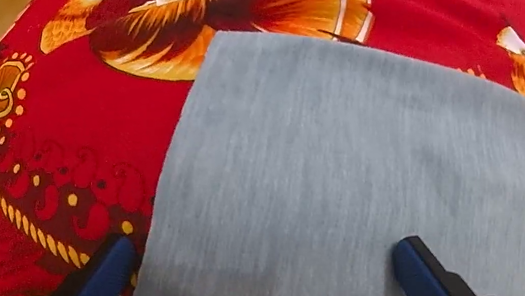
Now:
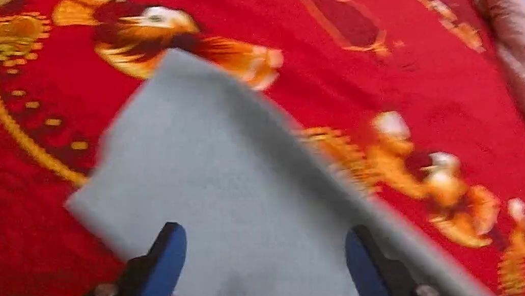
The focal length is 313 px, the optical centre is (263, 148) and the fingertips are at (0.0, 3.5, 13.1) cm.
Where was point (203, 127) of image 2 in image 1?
[318, 121]
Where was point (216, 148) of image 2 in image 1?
[353, 141]
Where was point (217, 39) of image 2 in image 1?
out of view
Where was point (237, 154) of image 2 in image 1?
[392, 137]
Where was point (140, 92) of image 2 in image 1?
[191, 100]
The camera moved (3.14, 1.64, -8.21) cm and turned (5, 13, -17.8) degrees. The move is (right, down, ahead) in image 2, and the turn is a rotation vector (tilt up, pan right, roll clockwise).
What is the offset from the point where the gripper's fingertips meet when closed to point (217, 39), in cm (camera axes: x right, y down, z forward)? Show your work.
Same point in image 1: out of view, so can't triangulate
Depth ≈ 24.0 cm
Right of the camera ≈ -3.7 cm
Down from the camera ≈ -8.8 cm
From the fingertips = (right, down, depth) - fingertips = (-3.7, -8.8, 24.0) - (0.0, 3.5, 13.1) = (-3.7, -12.3, 10.9) cm
Between the fingers? no
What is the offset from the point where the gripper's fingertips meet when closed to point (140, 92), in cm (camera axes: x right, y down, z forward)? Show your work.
Same point in image 1: (191, 100)
Lens distortion: too large to triangulate
Depth ≈ 19.6 cm
Right of the camera ≈ -8.3 cm
Down from the camera ≈ -3.8 cm
From the fingertips = (right, down, depth) - fingertips = (-8.3, -3.8, 19.6) - (0.0, 3.5, 13.1) = (-8.3, -7.3, 6.5) cm
Between the fingers? no
